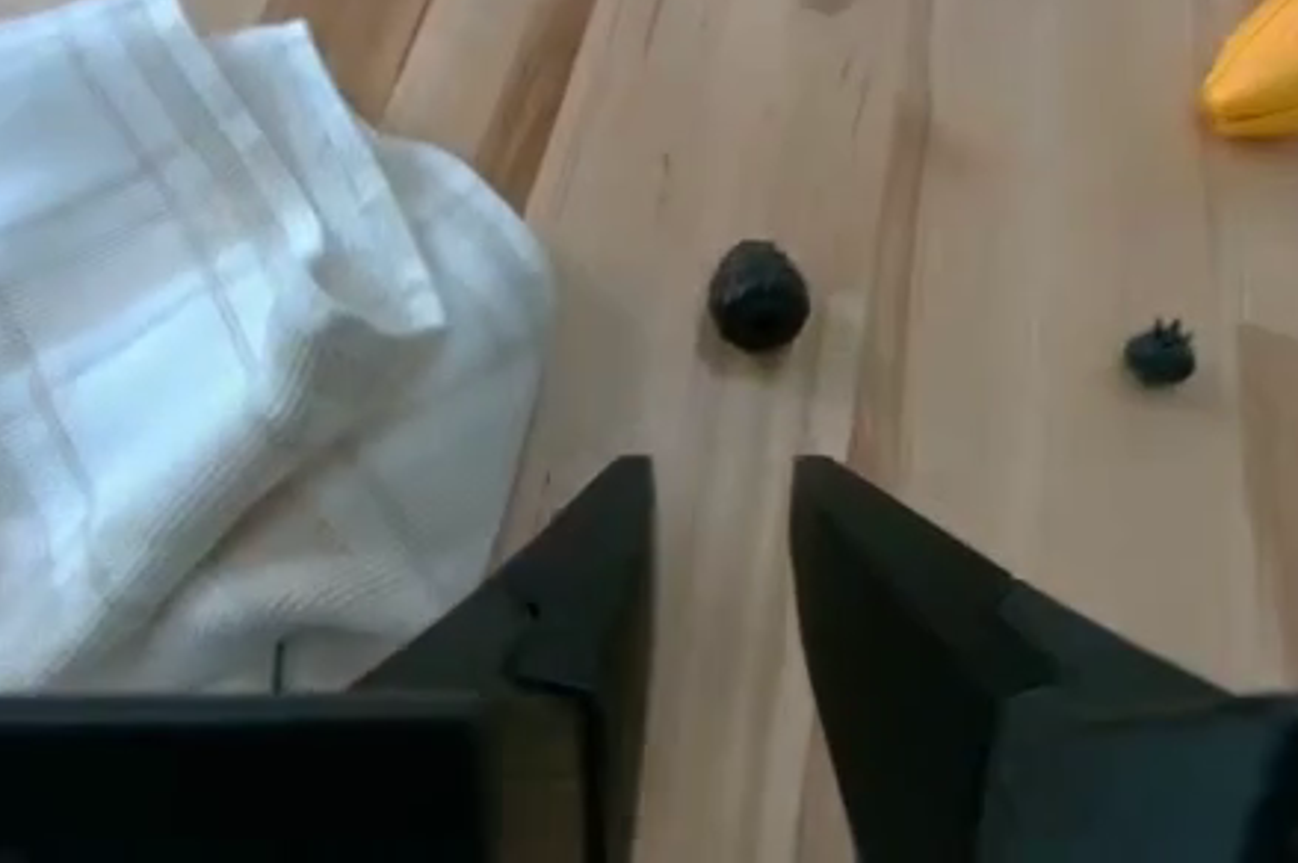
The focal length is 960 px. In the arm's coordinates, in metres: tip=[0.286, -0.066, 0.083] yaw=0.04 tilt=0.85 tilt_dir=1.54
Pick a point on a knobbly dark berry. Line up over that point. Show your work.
Knobbly dark berry: pixel (758, 297)
Going straight down, the gripper lands at: (662, 662)
Error right in the image ~ 0.021 m
Error up in the image ~ 0.076 m
Image right, in the arm's axes = (cos(yaw), sin(yaw)) = (cos(0.04), sin(0.04)) = (0.999, 0.040)
Image up, in the arm's axes = (-sin(yaw), cos(yaw)) = (-0.040, 0.999)
Move = error right * image right + error up * image up = 0.021 * (0.999, 0.040) + 0.076 * (-0.040, 0.999) = (0.018, 0.077) m
New position = tip + move = (0.286, -0.066) + (0.018, 0.077) = (0.304, 0.011) m
Distance to move = sqrt(0.018**2 + 0.077**2) = 0.079 m
Lined up before the move (within 0.02 m)? 0.079 >= 0.02, so no
